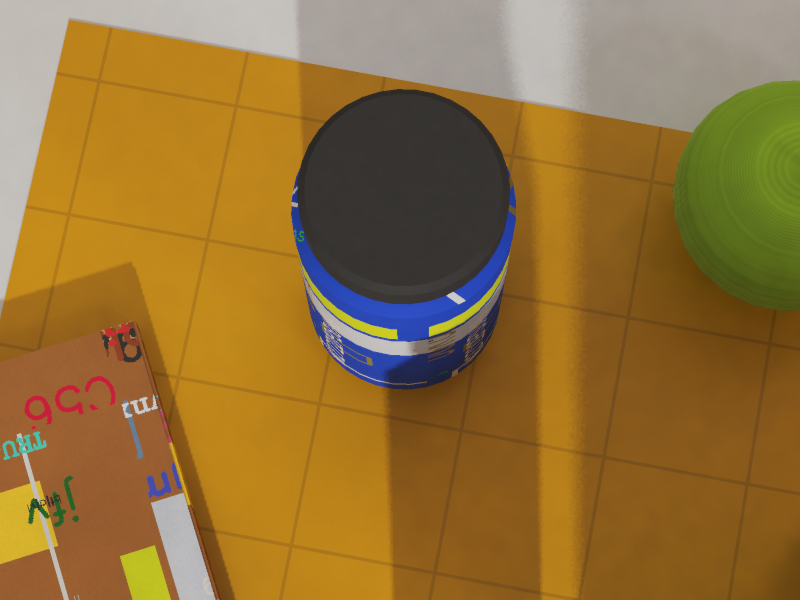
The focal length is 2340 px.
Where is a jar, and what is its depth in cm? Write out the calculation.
Position in the image: (403, 236)
Opposite edges: (292, 218), (508, 258)
Size in pixels = sqrt((508 - 292)^2 + (258 - 218)^2) = 220 px
Actual size: about 5.8 cm
Depth = focal length * actual size / size in pixels = 2340 * 5.8 / 220 = 61.7 cm
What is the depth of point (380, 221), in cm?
60.2
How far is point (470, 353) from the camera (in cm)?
70.6
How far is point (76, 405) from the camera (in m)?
0.718
